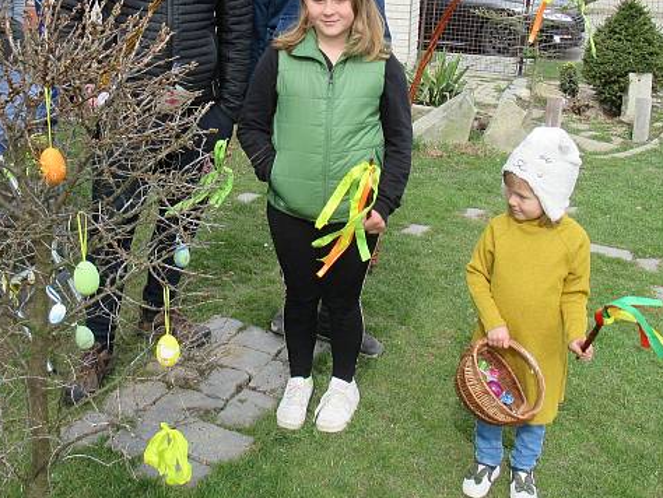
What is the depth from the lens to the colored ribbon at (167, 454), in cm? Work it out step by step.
Edge pixels: (167, 423), (167, 485)
Real size across the line of sight ≈ 14.0 cm
Apparent size = 485 − 423 = 62 px
Focal length ≈ 780 px
Distance from the camera = focal length × real size / apparent size = 780 × 14.0 / 62 = 176.1 cm
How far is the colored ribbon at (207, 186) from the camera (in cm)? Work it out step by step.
Edge pixels: (227, 139), (179, 212)
Real size across the line of sight ≈ 27.8 cm
Apparent size = √((227 − 179)² + (212 − 139)²) = 87 px
Distance from the camera = focal length × real size / apparent size = 780 × 27.8 / 87 = 249.2 cm
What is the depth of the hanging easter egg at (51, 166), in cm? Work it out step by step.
Edge pixels: (52, 146), (52, 186)
Real size across the line of sight ≈ 8.7 cm
Apparent size = 186 − 146 = 40 px
Distance from the camera = focal length × real size / apparent size = 780 × 8.7 / 40 = 169.6 cm
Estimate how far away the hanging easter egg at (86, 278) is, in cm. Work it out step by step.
Edge pixels: (86, 259), (86, 297)
Real size across the line of sight ≈ 8.2 cm
Apparent size = 297 − 259 = 38 px
Distance from the camera = focal length × real size / apparent size = 780 × 8.2 / 38 = 168.3 cm
